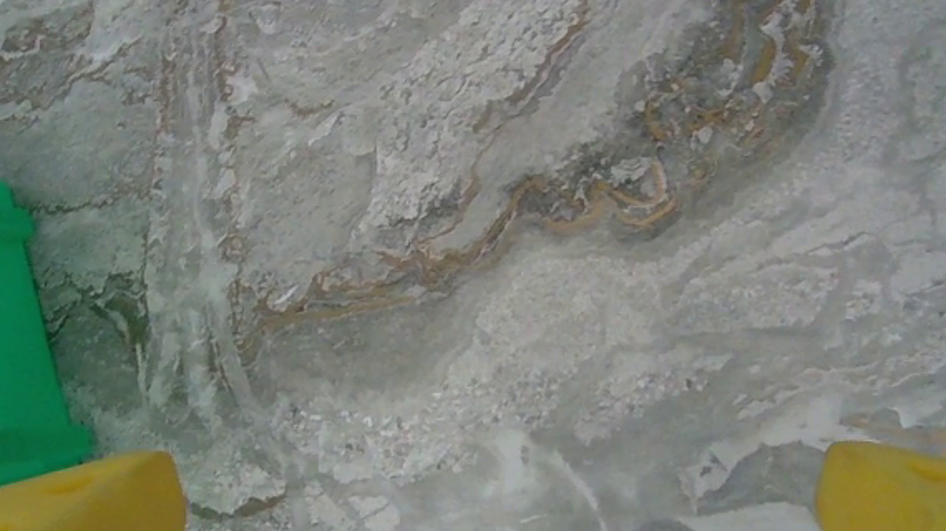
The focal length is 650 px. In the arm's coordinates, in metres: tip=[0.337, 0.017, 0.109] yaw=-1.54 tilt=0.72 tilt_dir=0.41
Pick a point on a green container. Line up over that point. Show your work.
Green container: pixel (17, 432)
Going straight down, the gripper lands at: (604, 426)
Gap right in the picture ≈ -0.179 m
Gap up in the picture ≈ 0.000 m
Picture right, in the arm's axes = (cos(yaw), sin(yaw)) = (cos(-1.54), sin(-1.54)) = (0.031, -1.000)
Picture up, in the arm's axes = (-sin(yaw), cos(yaw)) = (1.000, 0.031)
Move = gap right × picture right + gap up × picture up = -0.179 × (0.031, -1.000) + 0.000 × (1.000, 0.031) = (-0.006, 0.179) m
Goal = tip + move = (0.337, 0.017) + (-0.006, 0.179) = (0.331, 0.196) m
Length of the move = √((-0.006)² + 0.179²) = 0.179 m
Lined up before moving (within 0.02 m)? 0.179 ≥ 0.02, so no
